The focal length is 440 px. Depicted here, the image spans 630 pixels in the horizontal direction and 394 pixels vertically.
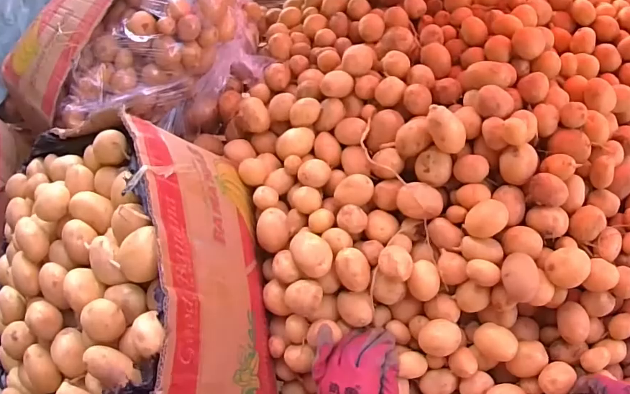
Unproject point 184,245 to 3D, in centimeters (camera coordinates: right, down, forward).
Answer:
(-12.5, 4.7, 40.3)

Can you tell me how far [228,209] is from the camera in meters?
0.518

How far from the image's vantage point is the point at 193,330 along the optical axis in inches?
14.40

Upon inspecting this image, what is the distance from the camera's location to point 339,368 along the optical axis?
1.561 ft

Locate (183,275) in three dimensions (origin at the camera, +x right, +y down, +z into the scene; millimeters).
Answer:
(-120, 71, 380)

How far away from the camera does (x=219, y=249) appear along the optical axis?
0.466m

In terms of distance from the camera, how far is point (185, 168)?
46.5cm

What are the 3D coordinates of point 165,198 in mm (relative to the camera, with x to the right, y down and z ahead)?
(-142, 6, 399)

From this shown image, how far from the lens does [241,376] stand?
43.8 cm

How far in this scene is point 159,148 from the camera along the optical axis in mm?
436

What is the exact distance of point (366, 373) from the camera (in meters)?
0.461

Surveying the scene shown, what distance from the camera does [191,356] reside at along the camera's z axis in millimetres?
357

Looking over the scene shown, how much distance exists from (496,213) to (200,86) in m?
0.488
